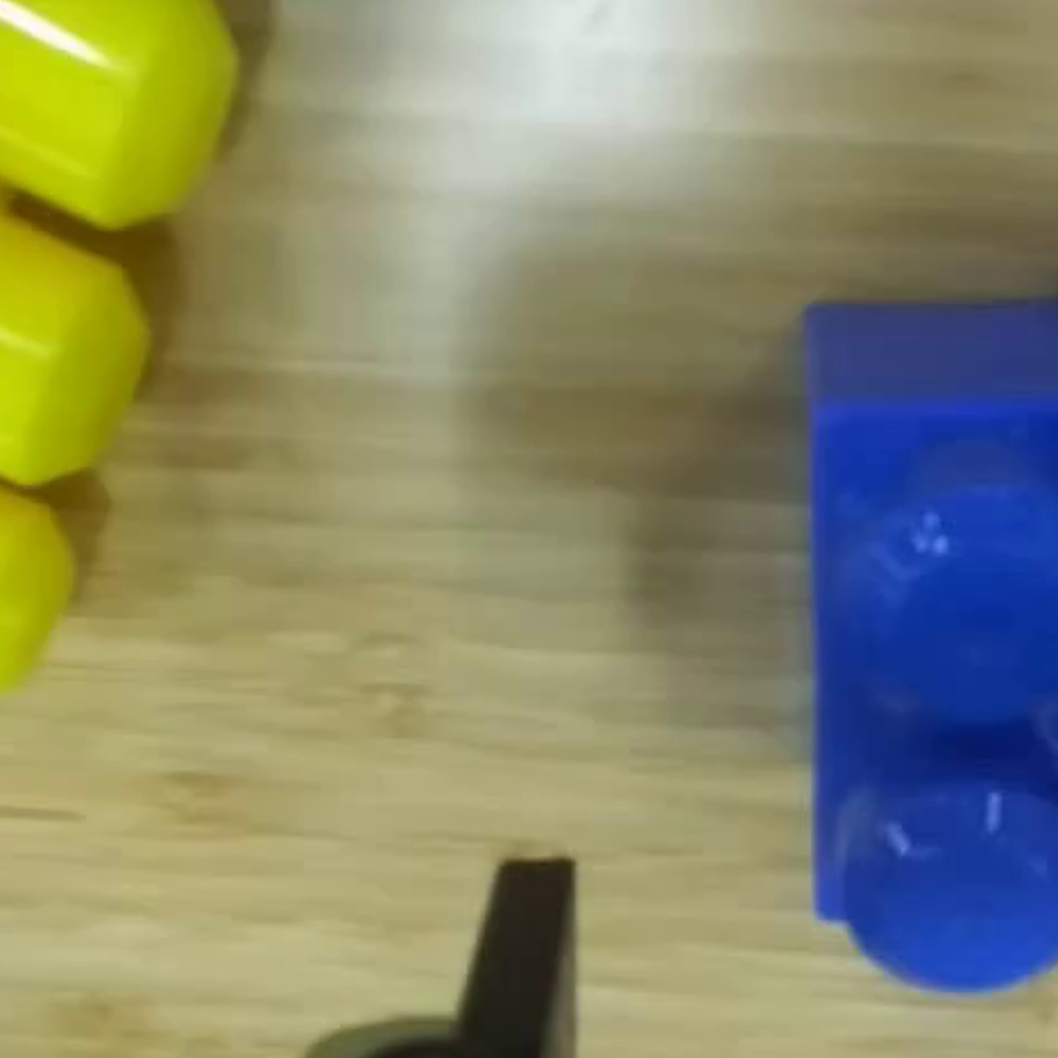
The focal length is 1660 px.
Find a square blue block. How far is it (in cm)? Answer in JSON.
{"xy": [966, 399], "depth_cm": 16.4}
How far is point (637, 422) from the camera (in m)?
0.205
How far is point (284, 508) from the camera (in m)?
0.212
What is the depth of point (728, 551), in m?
0.213
